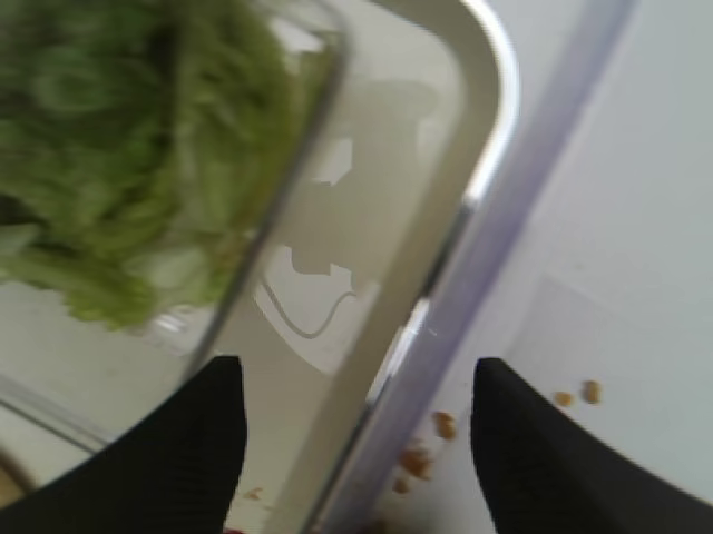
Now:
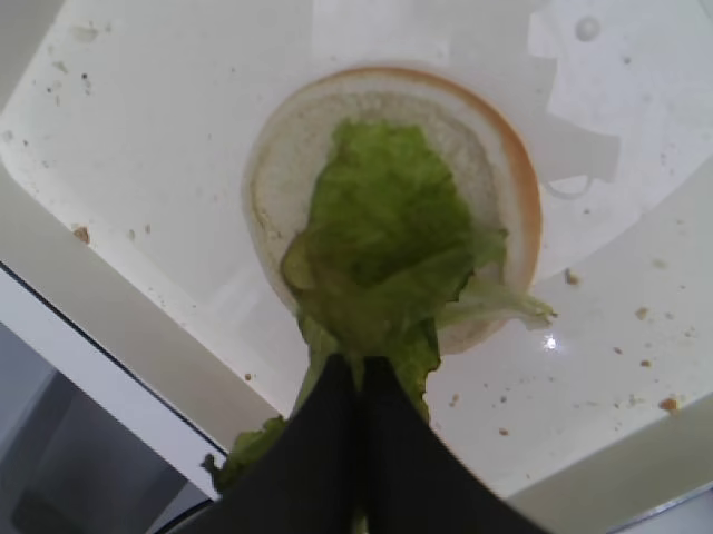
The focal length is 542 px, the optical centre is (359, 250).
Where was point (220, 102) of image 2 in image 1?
out of view
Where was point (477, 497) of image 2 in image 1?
on the gripper
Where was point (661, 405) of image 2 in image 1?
out of view
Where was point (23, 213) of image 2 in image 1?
out of view
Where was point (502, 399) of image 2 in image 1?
out of view
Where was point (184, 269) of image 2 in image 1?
out of view
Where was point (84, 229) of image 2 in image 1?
out of view
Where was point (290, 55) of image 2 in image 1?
out of view
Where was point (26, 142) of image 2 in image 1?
out of view
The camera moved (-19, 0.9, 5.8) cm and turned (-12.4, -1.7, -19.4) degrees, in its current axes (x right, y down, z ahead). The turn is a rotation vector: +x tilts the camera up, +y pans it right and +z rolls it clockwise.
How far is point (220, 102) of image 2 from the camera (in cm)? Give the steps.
Match in image 1: out of view, so can't triangulate
Depth ≈ 17.2 cm
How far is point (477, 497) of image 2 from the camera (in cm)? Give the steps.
Match in image 1: it moves with the camera, so can't triangulate
Depth ≈ 6.8 cm
